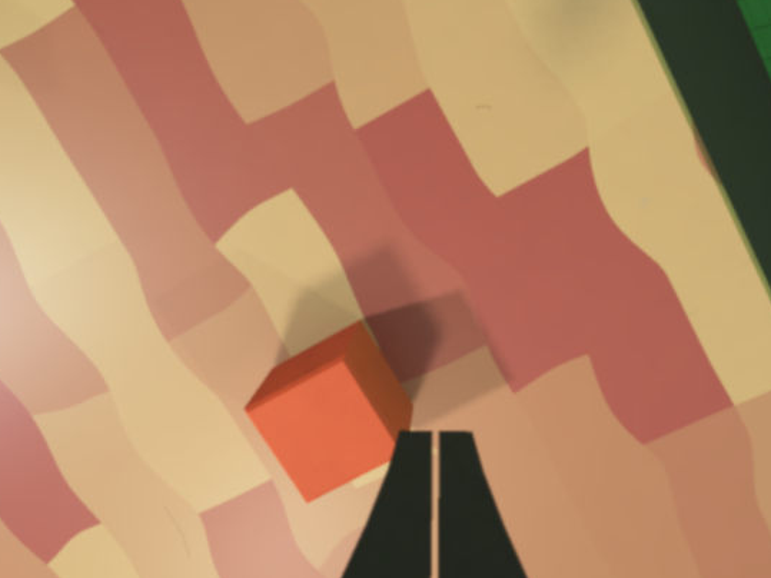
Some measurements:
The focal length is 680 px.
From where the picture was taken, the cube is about 6.9 in away.
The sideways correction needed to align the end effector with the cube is 1.1 in left.
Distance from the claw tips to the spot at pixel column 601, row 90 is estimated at 4.7 in.
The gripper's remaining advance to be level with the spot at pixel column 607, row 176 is 3.7 in.
